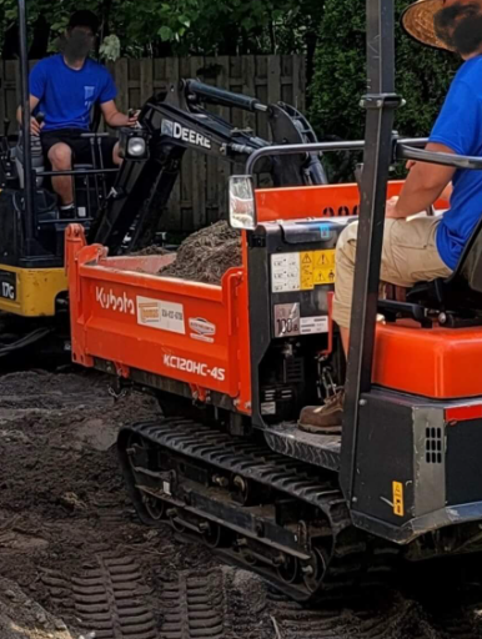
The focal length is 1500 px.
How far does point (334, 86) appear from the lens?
41.9ft

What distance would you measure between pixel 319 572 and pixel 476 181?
67.3 inches

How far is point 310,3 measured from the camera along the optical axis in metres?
16.3

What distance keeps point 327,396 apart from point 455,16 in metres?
1.69

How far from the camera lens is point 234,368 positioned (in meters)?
6.35

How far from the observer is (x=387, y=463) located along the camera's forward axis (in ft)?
17.1

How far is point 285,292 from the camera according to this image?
6.13 meters

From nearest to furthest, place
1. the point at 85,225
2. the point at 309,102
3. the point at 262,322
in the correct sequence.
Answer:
the point at 262,322 < the point at 85,225 < the point at 309,102

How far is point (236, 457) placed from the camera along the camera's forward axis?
656 centimetres

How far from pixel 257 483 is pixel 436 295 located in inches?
58.5

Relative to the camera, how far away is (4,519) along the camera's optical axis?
7.20 m

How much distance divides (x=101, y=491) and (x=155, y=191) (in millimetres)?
2430

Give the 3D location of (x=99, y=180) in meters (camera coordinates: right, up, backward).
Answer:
(-1.02, 1.00, -10.88)

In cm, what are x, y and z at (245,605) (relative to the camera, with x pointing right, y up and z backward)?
(2, -117, -608)

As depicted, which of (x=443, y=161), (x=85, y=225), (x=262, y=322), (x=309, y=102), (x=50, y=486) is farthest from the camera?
(x=309, y=102)

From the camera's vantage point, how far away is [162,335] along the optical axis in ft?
22.9

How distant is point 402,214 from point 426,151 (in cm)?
42

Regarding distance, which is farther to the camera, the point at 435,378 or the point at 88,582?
the point at 88,582

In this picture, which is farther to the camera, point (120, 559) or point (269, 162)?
point (269, 162)

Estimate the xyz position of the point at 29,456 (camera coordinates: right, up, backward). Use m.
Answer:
(-1.15, -0.74, -8.19)

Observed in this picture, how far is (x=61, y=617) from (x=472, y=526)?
179 cm

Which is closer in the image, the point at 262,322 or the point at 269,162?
the point at 262,322

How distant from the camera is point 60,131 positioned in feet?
35.9
